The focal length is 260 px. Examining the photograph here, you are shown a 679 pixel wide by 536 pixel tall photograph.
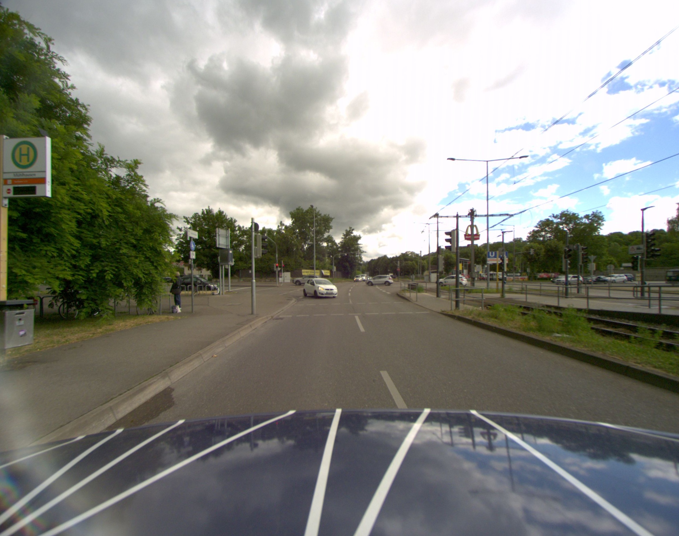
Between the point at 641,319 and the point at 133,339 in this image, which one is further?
the point at 641,319

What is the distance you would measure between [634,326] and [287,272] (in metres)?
44.8

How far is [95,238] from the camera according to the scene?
24.4 feet

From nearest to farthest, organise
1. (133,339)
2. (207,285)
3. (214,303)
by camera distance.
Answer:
(133,339)
(214,303)
(207,285)

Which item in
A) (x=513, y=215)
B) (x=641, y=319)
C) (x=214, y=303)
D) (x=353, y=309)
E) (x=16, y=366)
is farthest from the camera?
(x=513, y=215)

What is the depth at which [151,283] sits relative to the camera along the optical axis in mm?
8618

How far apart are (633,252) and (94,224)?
1010 inches

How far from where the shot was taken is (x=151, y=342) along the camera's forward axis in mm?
6070

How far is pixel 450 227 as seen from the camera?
84.6ft

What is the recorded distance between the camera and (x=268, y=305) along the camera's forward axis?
14.9 m

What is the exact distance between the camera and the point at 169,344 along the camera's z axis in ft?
19.3

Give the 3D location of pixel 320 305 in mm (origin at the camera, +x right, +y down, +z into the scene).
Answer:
(-1069, 2200, 14953)

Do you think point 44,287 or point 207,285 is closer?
point 44,287

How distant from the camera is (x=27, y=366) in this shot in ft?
14.7

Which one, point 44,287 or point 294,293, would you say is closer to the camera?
point 44,287

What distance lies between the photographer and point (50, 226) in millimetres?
5487

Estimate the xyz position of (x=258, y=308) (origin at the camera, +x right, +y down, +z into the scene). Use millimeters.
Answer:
(-4233, 2165, 13702)

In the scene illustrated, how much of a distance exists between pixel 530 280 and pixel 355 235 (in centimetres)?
4229

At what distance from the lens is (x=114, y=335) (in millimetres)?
6693

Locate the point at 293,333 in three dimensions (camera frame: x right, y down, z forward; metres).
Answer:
(-1.38, 1.99, 7.81)

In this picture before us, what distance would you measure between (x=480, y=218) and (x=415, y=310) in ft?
58.3

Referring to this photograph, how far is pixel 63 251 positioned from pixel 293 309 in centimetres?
907

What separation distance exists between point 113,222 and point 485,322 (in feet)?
38.2
